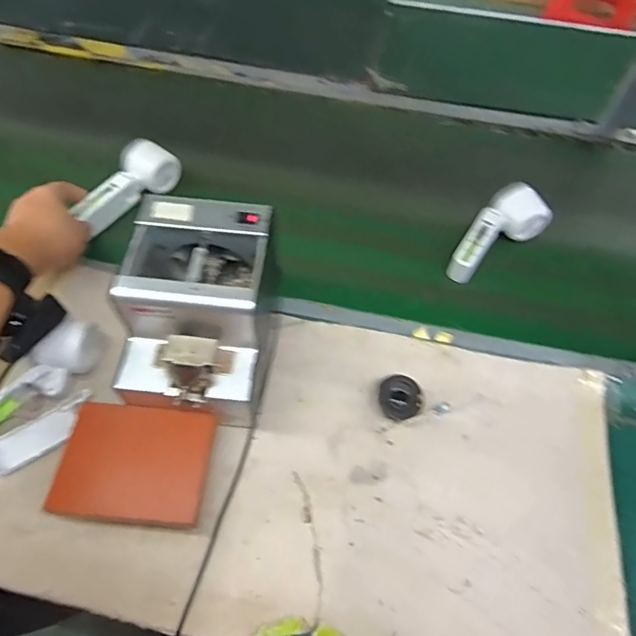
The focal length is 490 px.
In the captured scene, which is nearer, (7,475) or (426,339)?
(7,475)

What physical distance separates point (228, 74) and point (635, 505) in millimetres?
859

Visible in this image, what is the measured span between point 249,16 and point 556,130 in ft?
2.10

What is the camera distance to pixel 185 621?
1.365 feet

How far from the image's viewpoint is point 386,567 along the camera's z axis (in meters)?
0.45

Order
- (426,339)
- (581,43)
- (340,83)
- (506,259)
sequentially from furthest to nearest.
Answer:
(581,43) → (340,83) → (506,259) → (426,339)

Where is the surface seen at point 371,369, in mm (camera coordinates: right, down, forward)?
(58, 56, 543)

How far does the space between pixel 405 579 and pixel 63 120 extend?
0.92 m

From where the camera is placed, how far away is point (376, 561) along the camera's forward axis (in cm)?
45.1

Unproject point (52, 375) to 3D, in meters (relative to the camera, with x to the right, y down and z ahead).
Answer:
(-0.273, 0.059, 0.507)

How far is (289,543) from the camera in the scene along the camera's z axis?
455 mm

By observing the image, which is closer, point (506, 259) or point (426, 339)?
point (426, 339)

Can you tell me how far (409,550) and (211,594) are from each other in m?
0.18

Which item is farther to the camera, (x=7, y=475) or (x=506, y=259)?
(x=506, y=259)

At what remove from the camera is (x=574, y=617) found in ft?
1.43

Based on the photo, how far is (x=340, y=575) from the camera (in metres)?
0.44

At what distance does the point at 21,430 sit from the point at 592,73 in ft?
4.06

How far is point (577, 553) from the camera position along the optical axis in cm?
45.9

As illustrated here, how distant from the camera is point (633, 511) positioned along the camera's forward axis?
19.55 inches

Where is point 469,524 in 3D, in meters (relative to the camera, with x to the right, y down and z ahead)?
(0.145, 0.199, 0.474)

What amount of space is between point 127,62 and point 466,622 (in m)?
0.98

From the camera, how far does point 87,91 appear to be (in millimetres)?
898

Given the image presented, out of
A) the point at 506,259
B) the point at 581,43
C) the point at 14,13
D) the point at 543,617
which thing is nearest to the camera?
the point at 543,617
